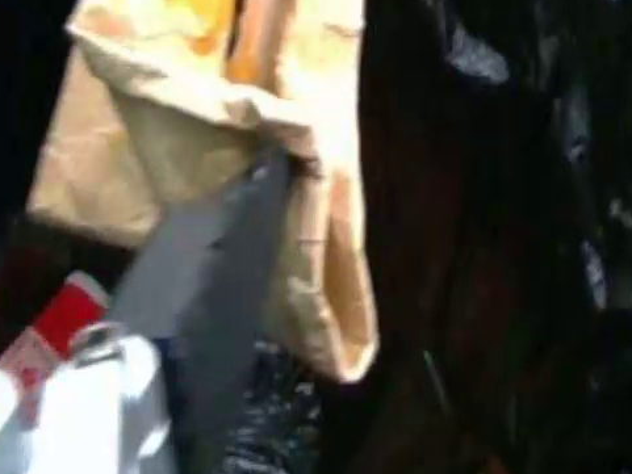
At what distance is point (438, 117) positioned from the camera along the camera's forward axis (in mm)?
247

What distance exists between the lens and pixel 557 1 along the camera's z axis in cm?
20.7

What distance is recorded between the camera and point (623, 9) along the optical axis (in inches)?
7.56

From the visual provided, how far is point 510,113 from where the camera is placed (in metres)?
0.230

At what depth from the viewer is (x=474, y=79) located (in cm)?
23.5

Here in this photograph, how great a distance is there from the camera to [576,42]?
20.6 cm

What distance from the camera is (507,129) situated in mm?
232

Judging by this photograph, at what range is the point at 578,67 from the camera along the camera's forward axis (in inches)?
8.16

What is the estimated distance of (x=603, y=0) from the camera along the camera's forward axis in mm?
195
